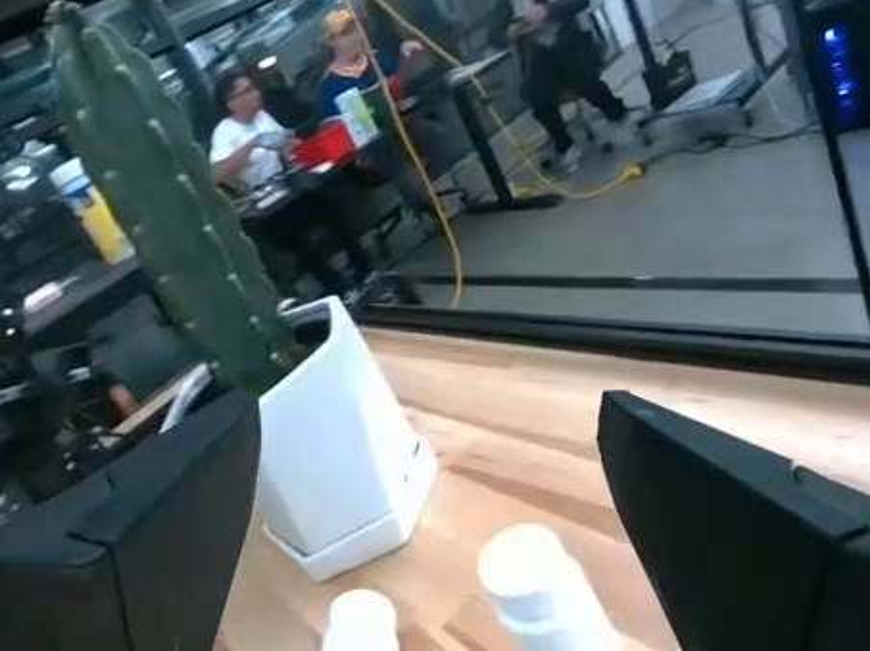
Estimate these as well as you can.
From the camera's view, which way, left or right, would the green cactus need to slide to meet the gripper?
Right

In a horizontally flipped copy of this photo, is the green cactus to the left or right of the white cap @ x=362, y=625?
Right

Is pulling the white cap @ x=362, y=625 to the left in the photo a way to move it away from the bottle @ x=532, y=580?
Yes

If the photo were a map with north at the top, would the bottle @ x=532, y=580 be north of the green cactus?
No

